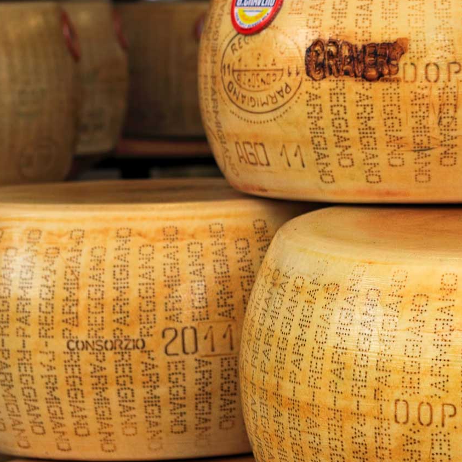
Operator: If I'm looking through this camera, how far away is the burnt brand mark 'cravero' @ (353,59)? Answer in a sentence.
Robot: The burnt brand mark 'cravero' @ (353,59) sits about 5.6 ft away.
